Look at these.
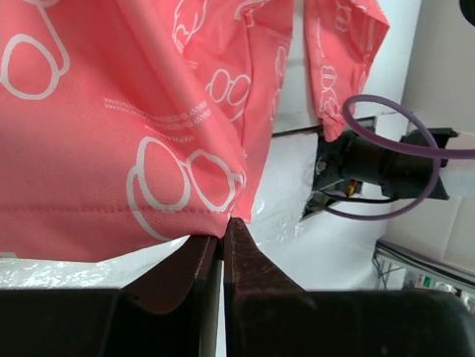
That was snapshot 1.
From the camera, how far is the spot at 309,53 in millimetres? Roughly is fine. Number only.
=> 421
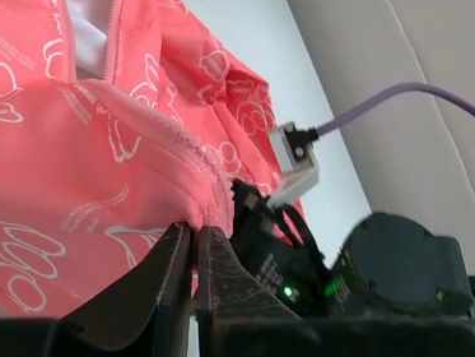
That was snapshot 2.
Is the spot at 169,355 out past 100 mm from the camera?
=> No.
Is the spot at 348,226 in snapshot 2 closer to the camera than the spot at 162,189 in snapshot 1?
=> No.
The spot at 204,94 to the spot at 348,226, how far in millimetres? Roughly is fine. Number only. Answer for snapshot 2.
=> 337
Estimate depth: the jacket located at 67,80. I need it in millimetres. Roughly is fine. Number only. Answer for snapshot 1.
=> 123
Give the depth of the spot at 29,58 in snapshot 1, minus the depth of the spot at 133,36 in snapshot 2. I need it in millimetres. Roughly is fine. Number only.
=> -315
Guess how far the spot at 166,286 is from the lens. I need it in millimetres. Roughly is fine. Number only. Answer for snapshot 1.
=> 77
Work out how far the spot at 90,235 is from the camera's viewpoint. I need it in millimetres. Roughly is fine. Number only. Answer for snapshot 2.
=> 165
